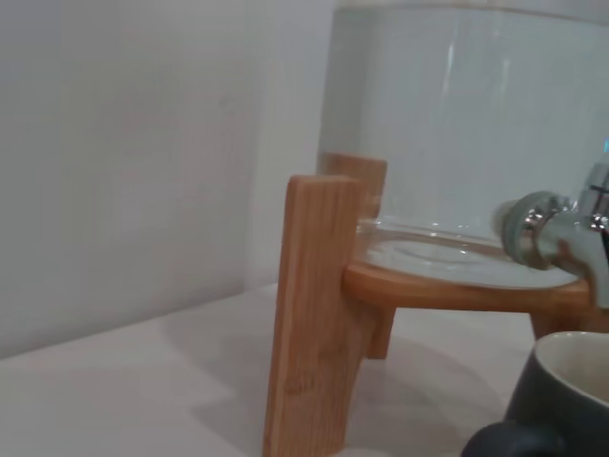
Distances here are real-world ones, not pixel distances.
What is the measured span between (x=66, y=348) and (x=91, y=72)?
0.592ft

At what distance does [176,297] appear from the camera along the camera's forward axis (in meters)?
0.475

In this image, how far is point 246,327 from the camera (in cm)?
44.8

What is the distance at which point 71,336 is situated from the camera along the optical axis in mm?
415

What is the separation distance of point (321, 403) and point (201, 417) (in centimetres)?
7.8

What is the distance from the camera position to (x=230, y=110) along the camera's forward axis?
463 mm

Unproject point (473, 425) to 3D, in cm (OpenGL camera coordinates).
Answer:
(11.0, -12.2, -36.6)

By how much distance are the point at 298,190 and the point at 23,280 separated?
0.225 meters

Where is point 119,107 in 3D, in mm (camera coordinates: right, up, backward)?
(-119, 83, -388)

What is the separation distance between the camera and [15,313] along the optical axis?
0.380 m

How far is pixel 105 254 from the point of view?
414mm

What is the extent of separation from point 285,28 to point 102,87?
0.177 m

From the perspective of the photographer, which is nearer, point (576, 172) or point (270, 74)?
point (576, 172)

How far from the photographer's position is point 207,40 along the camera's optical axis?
16.76 inches

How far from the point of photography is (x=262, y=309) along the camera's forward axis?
0.484 metres

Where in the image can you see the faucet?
[557,233]

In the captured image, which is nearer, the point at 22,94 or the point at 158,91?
the point at 22,94

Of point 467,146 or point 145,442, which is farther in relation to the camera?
point 145,442
